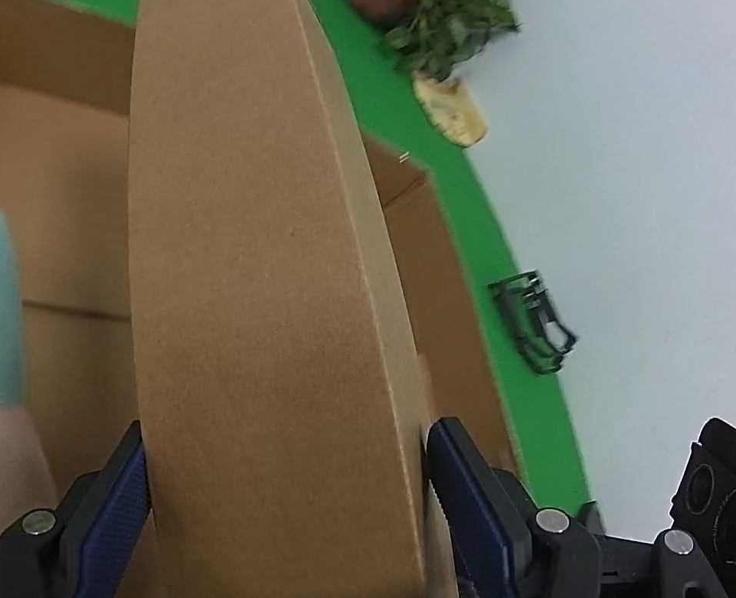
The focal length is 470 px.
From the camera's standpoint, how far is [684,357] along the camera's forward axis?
614 mm

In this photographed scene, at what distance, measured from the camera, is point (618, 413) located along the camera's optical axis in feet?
2.225

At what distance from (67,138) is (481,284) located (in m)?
0.562

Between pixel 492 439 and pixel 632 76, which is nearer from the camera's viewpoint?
pixel 492 439

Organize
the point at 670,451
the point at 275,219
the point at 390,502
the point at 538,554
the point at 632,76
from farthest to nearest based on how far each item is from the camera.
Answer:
the point at 632,76 > the point at 670,451 > the point at 275,219 > the point at 390,502 > the point at 538,554

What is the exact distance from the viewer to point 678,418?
0.606 metres

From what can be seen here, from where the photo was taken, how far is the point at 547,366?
70.1 centimetres

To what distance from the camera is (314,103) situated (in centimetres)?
12.4

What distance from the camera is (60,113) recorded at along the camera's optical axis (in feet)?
0.878

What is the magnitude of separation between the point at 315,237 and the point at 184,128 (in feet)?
0.195

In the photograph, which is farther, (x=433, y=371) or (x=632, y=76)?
(x=632, y=76)

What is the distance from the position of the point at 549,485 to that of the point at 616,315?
0.298 m

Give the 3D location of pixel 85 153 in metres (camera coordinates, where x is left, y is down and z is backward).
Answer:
(0.191, -0.102, -0.272)

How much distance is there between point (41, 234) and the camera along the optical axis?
0.749 feet

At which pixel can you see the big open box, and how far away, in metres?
(4, 129), 0.229 metres

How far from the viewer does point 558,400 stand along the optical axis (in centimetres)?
72.0

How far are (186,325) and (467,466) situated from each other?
0.253ft

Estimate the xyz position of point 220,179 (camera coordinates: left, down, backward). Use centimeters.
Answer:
(4.0, -3.4, -12.4)
